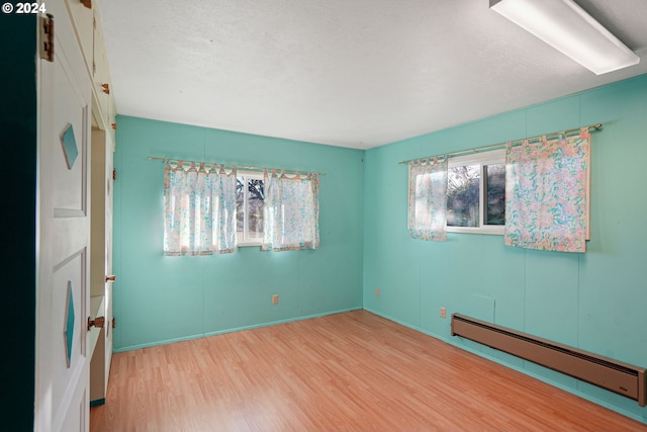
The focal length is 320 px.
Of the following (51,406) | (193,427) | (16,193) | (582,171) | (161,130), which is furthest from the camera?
(161,130)

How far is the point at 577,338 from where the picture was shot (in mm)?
2619

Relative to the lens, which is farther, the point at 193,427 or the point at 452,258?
the point at 452,258

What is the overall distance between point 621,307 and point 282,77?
3059 millimetres

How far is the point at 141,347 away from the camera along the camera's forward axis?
133 inches

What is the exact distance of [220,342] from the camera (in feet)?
11.7

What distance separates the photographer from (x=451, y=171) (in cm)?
370

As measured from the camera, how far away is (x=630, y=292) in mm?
2355

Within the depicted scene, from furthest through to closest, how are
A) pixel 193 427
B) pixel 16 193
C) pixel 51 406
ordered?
pixel 193 427, pixel 51 406, pixel 16 193

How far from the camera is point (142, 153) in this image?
11.1 feet

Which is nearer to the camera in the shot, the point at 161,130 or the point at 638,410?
the point at 638,410

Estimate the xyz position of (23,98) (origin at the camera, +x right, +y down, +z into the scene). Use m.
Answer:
(-0.57, -0.22, 0.60)

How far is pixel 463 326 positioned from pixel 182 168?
3.46 metres

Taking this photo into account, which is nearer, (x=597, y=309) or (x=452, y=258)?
(x=597, y=309)

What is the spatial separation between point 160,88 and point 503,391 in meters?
3.74

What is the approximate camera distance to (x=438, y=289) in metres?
3.77

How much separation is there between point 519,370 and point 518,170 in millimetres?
1850

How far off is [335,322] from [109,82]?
3561 millimetres

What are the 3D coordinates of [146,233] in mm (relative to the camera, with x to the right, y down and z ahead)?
(-1898, 184, 3418)

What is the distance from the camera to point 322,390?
262cm

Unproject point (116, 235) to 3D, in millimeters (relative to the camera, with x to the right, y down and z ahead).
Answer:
(-2115, 197, 3270)

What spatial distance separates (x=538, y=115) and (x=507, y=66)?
39.5 inches

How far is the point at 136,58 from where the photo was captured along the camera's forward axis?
2105 millimetres
